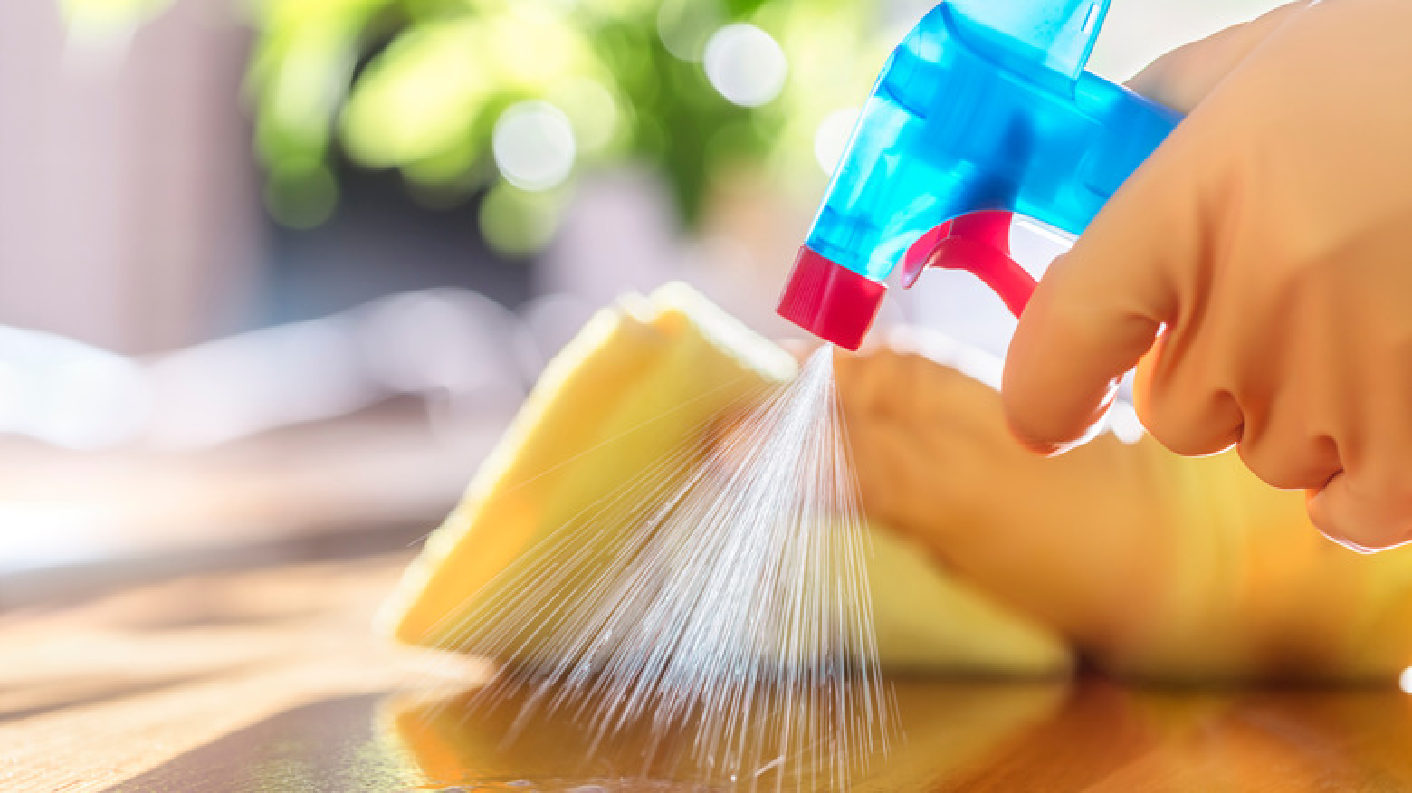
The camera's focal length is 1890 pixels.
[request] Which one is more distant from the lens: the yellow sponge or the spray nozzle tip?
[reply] yellow sponge
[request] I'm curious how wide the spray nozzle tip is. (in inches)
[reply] 0.8
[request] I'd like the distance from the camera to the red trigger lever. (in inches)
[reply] 15.7
